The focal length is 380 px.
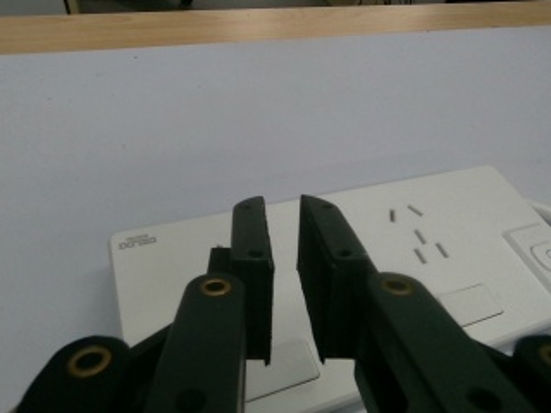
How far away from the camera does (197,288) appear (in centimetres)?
7.0

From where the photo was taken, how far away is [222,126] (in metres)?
0.242

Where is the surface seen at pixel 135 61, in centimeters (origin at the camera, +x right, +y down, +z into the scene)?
(-10.3, -10.7, 26.6)

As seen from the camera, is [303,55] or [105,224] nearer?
[105,224]

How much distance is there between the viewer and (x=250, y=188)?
21.4 cm

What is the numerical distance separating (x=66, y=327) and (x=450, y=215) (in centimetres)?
18.6

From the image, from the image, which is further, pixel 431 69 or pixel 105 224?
pixel 431 69

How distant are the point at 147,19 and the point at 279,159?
0.221 metres

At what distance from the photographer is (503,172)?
0.875ft

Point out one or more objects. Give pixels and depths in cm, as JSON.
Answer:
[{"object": "strip", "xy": [379, 240], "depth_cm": 17.6}]

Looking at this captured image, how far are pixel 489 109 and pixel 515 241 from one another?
0.543ft

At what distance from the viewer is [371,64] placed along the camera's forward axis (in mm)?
325

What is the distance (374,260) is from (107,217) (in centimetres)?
13.0

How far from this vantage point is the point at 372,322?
70mm

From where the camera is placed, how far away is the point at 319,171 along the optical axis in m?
0.234

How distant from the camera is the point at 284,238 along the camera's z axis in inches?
6.56

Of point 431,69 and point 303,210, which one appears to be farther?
point 431,69

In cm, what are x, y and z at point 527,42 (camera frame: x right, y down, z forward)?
(26.0, -17.0, 40.9)
